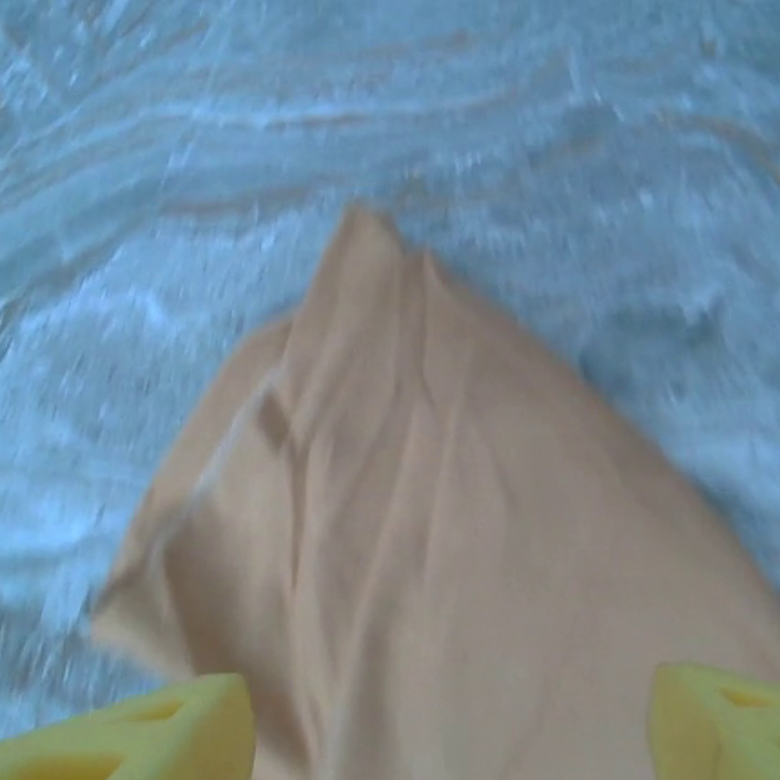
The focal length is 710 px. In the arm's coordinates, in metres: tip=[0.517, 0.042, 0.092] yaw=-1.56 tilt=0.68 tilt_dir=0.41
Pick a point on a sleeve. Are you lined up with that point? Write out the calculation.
Sleeve: pixel (458, 545)
Going straight down, the gripper lands at: (539, 643)
Offset right in the picture ≈ -0.018 m
Offset up in the picture ≈ 0.022 m
Picture right, in the arm's axes = (cos(yaw), sin(yaw)) = (cos(-1.56), sin(-1.56)) = (0.011, -1.000)
Picture up, in the arm's axes = (-sin(yaw), cos(yaw)) = (1.000, 0.011)
Move = offset right · picture right + offset up · picture up = -0.018 · (0.011, -1.000) + 0.022 · (1.000, 0.011) = (0.022, 0.018) m
Target = tip + move = (0.517, 0.042) + (0.022, 0.018) = (0.539, 0.060) m
Length of the move = √(0.022² + 0.018²) = 0.028 m
Lined up (within 0.02 m)? 0.028 ≥ 0.02, so no
